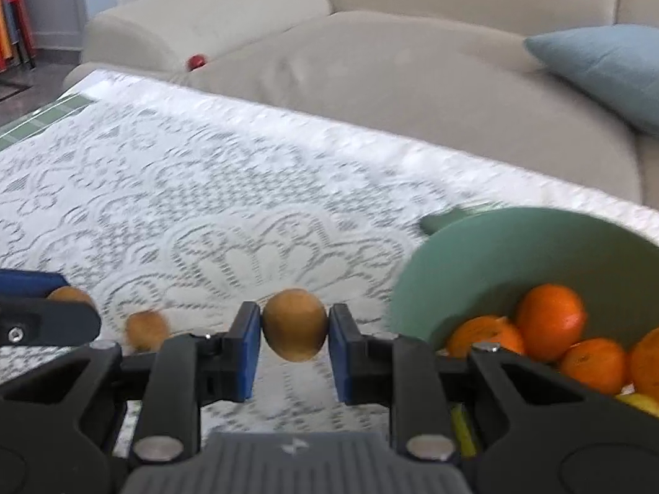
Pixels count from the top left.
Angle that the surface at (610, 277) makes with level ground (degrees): 73 degrees
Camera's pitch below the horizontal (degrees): 40 degrees
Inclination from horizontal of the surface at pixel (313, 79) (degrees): 6 degrees
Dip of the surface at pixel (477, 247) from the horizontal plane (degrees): 76 degrees
